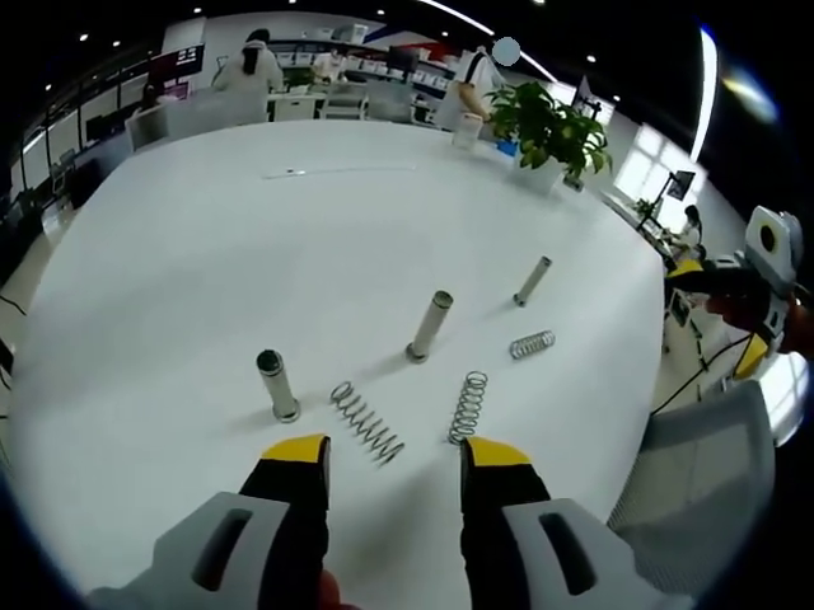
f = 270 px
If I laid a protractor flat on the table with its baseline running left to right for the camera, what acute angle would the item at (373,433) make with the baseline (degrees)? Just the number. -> 49
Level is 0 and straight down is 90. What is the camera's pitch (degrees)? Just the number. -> 44
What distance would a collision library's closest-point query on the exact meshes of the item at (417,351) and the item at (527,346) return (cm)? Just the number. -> 8
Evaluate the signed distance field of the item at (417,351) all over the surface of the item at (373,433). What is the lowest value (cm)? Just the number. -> 5
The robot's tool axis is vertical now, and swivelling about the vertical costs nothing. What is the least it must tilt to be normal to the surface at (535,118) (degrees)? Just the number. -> 83
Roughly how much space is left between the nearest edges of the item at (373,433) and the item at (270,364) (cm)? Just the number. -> 2
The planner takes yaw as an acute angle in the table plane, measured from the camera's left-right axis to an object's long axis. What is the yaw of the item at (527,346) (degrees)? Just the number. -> 23
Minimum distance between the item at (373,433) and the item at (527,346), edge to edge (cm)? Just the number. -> 12
